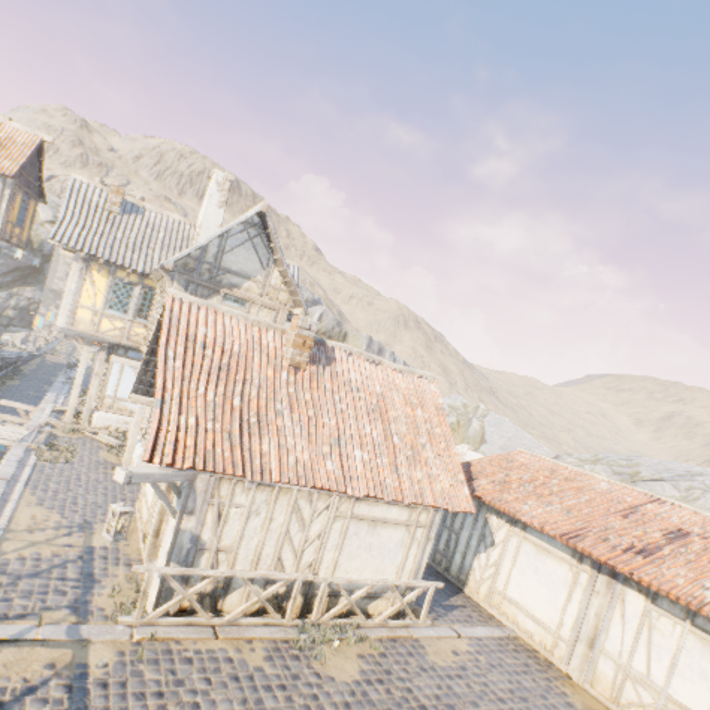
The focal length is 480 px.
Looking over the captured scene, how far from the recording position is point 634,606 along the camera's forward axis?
32.9ft

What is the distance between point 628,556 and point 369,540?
5.61m

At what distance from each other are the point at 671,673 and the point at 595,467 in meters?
16.9

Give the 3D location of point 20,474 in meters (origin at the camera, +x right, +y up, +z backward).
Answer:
(-9.53, -3.43, -13.16)

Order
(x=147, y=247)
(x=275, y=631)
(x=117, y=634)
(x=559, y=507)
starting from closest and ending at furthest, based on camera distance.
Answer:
(x=117, y=634) < (x=275, y=631) < (x=559, y=507) < (x=147, y=247)

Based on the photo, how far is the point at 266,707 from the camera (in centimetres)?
695

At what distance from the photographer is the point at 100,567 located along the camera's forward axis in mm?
9590

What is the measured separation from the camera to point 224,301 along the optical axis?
16.7 m

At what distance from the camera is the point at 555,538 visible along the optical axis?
1209 cm

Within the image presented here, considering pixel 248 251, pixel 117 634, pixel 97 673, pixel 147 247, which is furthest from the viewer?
pixel 147 247

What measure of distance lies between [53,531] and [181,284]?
27.8 ft

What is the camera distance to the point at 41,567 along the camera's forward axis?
897 cm

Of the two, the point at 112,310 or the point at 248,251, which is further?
the point at 112,310

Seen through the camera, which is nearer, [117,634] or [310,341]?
[117,634]

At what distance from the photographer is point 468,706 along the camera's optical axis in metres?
8.45

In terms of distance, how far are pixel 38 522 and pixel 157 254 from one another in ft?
40.7

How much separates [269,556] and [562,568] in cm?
747

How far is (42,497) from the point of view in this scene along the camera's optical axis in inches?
479

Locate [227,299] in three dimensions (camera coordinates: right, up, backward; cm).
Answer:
(-443, 185, -1677)

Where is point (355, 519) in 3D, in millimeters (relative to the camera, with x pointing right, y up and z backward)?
(-9, -3600, -10110)

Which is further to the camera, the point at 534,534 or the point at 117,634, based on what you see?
the point at 534,534

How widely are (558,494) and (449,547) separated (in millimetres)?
3929

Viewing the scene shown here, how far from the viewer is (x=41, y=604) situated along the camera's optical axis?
785 cm
